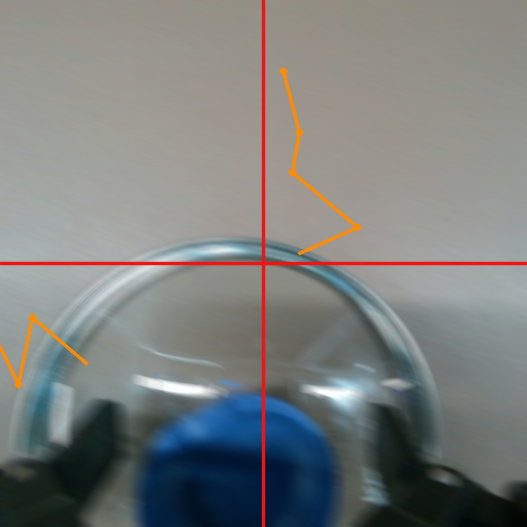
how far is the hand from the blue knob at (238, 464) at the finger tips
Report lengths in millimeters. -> 33
